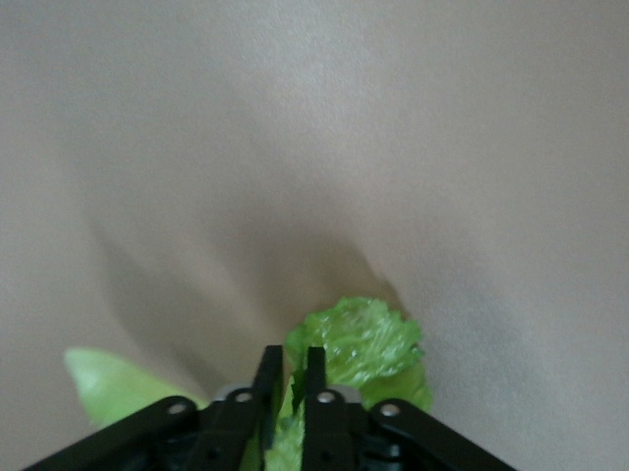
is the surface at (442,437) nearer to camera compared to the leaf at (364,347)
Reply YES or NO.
YES
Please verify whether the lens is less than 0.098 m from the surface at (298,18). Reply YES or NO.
NO
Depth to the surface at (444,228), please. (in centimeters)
around 18.6 cm
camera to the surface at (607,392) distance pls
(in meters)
around 0.195 m
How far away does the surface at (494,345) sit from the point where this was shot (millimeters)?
around 195 mm
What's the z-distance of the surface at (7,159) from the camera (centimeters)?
around 19.6 cm
